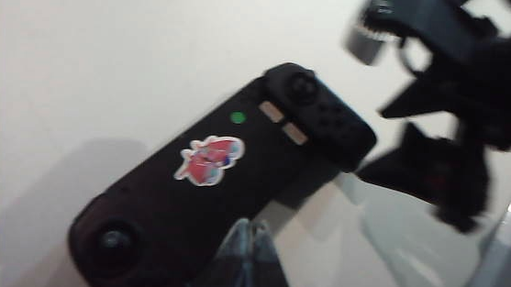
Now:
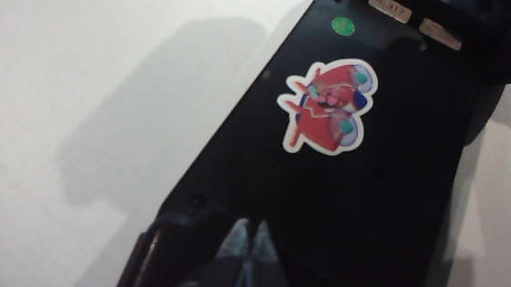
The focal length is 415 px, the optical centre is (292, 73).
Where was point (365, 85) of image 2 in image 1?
[233, 153]
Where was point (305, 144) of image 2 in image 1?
[186, 177]
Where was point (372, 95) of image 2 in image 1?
[236, 159]
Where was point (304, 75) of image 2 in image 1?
[202, 141]
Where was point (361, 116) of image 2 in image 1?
[224, 169]
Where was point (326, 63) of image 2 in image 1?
[217, 137]
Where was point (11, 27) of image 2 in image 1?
[65, 74]
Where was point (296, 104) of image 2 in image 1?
[191, 155]
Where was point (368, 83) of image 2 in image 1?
[235, 153]
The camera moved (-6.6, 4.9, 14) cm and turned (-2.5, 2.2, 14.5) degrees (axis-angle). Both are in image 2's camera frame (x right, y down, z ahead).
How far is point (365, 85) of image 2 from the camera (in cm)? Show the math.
Match in image 1: (233, 153)
Lens distortion: small
With the camera's turn undone = (233, 153) rotated by (2.5, -2.2, -14.5) degrees = (237, 149)
Disparity in x = 237 - 365 = -128 px
Pixels from centre = 237 - 292 = -55 px
Depth = (focal length × move right - pixels from centre × move ahead) / disparity = (415 × (-6.6) - (-55) × 14) / (-128) = (-2739 - (-770)) / (-128) = -1969 / (-128) = 15.4 cm
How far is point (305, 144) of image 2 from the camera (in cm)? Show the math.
Match in image 1: (186, 177)
Lens distortion: small
With the camera's turn undone = (186, 177) rotated by (2.5, -2.2, -14.5) degrees = (198, 184)
Disparity in x = 198 - 305 = -107 px
Pixels from centre = 198 - 292 = -94 px
Depth = (focal length × move right - pixels from centre × move ahead) / disparity = (415 × (-6.6) - (-94) × 14) / (-107) = (-2739 - (-1316)) / (-107) = -1423 / (-107) = 13.3 cm
